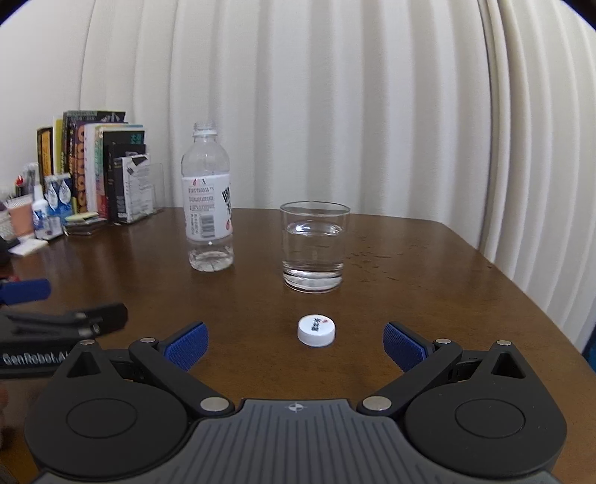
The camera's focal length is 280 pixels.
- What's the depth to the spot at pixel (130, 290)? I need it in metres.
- 0.284 m.
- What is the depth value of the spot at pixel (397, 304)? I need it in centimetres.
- 27.0 cm.
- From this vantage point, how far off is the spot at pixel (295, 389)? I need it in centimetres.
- 17.0 cm.
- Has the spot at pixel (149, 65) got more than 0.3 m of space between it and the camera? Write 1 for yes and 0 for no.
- 1
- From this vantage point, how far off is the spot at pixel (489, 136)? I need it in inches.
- 21.9 in.
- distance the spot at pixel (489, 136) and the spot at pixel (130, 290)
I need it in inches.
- 32.8 in.
